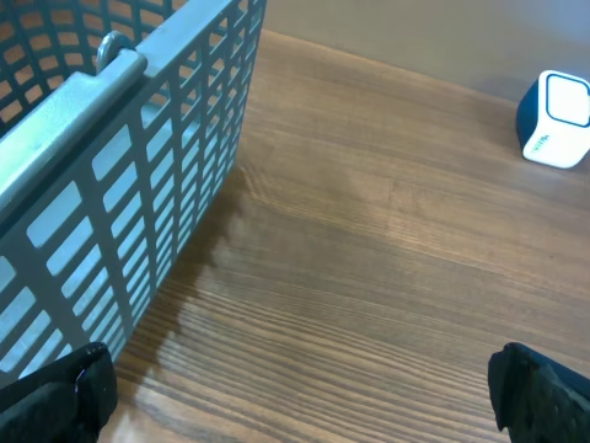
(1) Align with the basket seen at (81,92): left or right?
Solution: Left
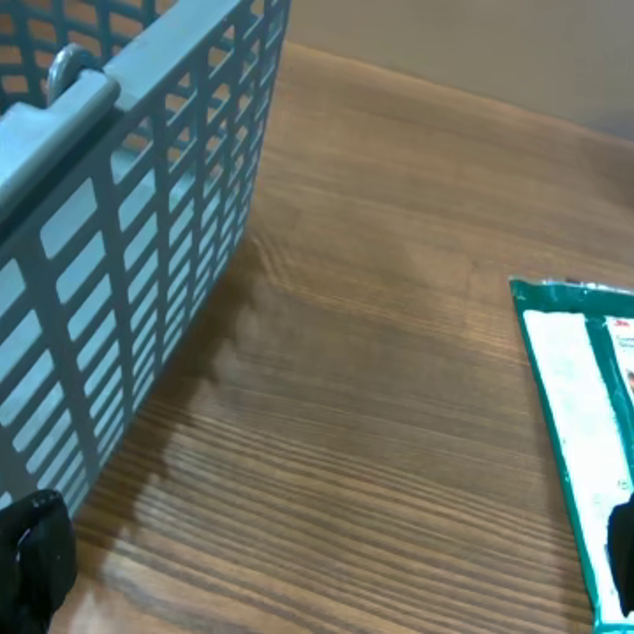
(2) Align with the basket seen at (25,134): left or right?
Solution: Left
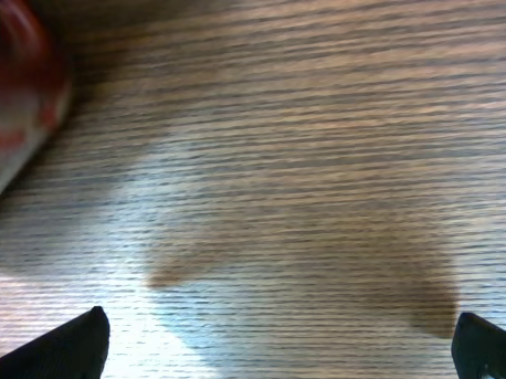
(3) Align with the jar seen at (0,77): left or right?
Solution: Left
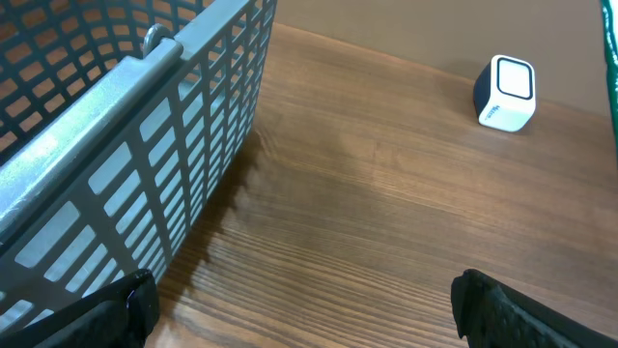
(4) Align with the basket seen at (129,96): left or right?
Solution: Left
